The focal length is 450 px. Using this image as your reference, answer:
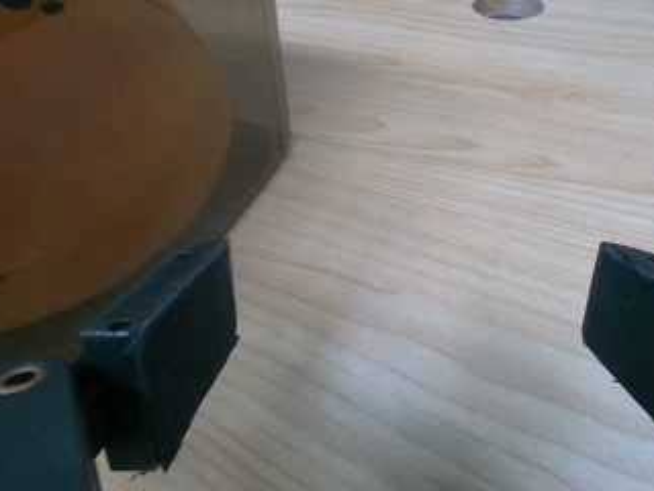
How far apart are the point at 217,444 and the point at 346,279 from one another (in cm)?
7.0

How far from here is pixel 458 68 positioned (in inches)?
10.16

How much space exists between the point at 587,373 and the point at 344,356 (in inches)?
3.05

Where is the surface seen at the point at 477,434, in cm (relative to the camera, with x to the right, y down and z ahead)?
(4.4, 5.5, 12.6)

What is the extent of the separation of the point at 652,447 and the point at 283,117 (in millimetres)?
187

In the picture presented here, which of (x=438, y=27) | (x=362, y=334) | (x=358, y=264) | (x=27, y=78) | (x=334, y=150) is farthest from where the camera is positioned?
(x=438, y=27)

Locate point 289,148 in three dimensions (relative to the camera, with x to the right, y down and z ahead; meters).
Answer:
(-0.019, -0.049, 0.227)

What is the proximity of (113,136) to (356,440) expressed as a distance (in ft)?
0.382

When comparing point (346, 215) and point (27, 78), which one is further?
point (346, 215)

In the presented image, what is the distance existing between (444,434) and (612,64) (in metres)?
0.236

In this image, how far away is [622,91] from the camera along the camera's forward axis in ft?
0.737

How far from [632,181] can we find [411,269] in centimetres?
10.8

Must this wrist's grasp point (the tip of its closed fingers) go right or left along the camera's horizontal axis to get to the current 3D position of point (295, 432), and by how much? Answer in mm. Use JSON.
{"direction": "left", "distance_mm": 28}

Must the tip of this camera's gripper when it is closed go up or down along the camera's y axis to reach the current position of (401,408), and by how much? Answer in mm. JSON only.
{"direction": "down", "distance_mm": 43}

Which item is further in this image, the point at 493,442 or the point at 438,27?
the point at 438,27

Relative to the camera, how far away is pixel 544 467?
118 millimetres

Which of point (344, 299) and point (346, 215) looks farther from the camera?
point (346, 215)

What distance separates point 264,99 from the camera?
0.632 feet

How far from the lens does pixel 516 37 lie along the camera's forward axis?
0.900ft

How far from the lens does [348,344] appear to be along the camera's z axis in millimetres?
151

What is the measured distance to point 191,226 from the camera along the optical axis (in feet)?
0.576

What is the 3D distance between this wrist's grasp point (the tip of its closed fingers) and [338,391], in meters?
0.052

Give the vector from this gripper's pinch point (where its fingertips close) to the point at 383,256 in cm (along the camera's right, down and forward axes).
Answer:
(0.4, -0.2, 6.3)

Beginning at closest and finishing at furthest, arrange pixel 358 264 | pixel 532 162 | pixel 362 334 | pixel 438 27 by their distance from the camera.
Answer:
pixel 362 334 → pixel 358 264 → pixel 532 162 → pixel 438 27

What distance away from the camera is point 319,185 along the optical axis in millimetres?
206

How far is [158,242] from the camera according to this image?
0.164 m

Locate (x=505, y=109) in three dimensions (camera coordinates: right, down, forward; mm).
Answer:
(94, -72, 227)
